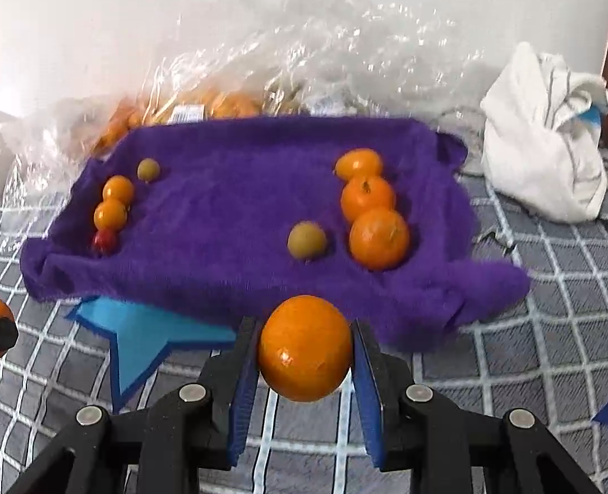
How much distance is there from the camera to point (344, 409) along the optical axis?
0.182 m

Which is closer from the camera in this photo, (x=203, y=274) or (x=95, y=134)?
(x=203, y=274)

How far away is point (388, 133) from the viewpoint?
0.319m

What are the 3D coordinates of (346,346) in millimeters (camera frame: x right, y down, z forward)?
(14, 32, 109)

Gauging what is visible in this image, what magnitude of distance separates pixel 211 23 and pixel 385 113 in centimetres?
25.4

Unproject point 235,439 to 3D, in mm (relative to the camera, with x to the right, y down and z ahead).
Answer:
(-16, 44, 70)

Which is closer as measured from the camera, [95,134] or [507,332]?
[507,332]

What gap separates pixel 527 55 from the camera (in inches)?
10.52

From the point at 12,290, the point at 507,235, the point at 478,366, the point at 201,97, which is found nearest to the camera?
the point at 478,366

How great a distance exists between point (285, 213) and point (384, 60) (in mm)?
238

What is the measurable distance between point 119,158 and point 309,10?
11.52 inches

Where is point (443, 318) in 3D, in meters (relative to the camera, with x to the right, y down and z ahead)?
(0.080, 0.041, 0.184)

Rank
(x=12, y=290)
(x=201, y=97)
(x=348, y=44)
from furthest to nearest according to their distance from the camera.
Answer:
1. (x=201, y=97)
2. (x=348, y=44)
3. (x=12, y=290)

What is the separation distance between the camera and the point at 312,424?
17.8 centimetres

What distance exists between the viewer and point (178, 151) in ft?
1.189

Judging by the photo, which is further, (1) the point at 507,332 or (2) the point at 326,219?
(2) the point at 326,219

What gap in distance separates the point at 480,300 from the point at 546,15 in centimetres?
45.5

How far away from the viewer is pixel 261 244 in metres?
0.269

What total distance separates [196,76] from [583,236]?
47.9 cm

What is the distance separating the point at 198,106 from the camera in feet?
1.277

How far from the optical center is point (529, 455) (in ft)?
0.169

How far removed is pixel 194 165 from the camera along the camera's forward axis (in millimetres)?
353

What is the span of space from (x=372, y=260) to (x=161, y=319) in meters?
0.158
